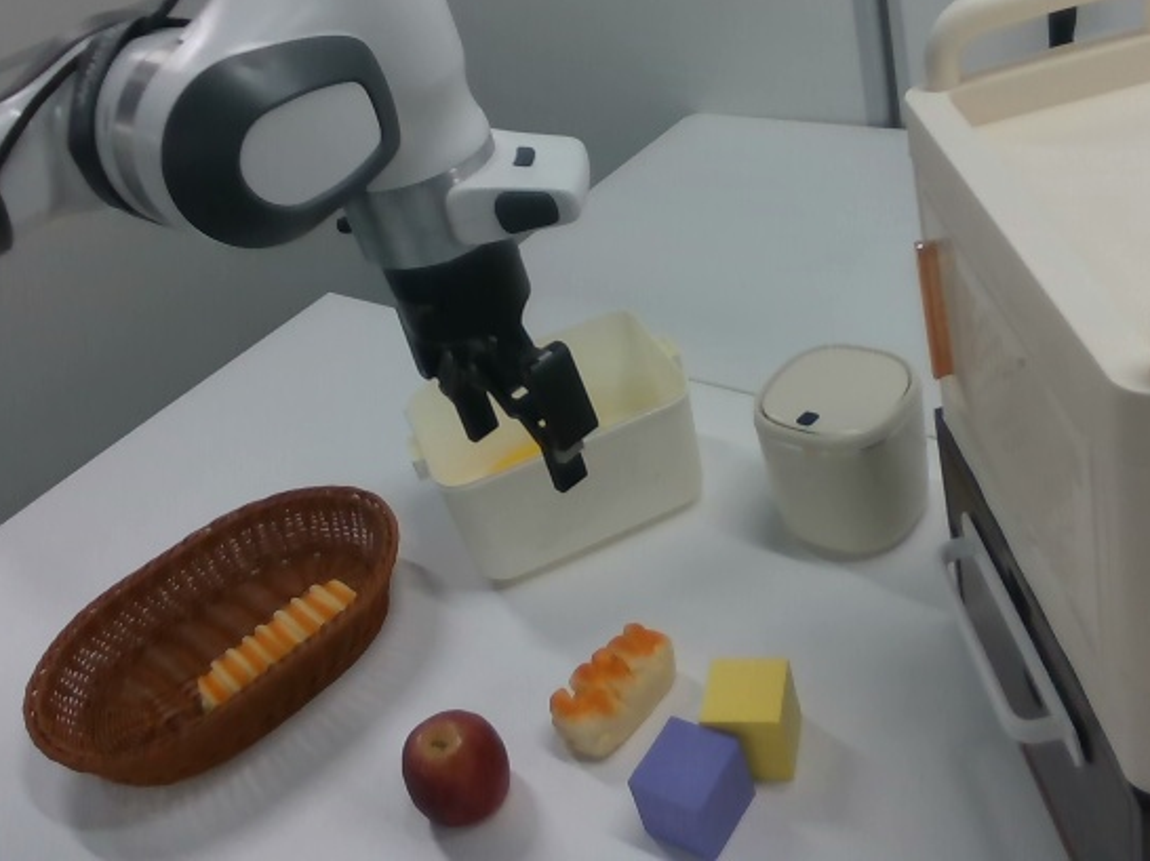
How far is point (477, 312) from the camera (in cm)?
69.5
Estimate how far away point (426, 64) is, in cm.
61.9
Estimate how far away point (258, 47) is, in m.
0.564
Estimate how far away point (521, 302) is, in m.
0.713
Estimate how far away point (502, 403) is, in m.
0.733
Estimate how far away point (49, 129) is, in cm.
61.4
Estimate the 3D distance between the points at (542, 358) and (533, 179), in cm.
10.1
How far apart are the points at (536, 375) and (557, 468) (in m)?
0.080
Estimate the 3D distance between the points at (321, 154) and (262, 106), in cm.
3.6
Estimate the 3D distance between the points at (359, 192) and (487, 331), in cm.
10.6
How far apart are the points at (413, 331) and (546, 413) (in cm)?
8.8
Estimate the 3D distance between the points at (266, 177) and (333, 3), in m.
0.088
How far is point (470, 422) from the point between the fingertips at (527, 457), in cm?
4.7
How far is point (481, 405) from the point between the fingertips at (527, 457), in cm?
4.9
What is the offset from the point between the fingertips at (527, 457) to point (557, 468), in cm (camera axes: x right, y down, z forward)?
2.2, 0.2, -5.0
